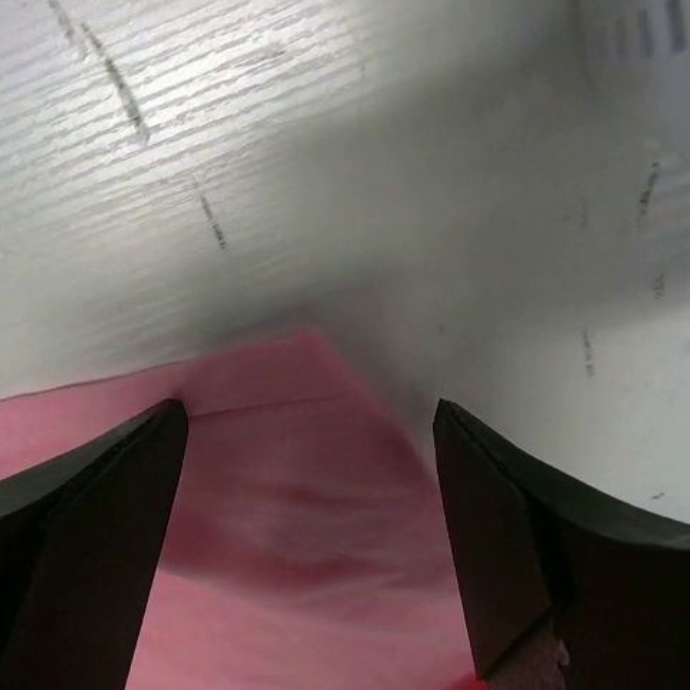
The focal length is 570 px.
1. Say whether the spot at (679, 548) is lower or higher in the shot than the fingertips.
lower
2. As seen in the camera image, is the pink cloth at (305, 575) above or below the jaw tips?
below
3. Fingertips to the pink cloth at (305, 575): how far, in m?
approximately 0.057 metres
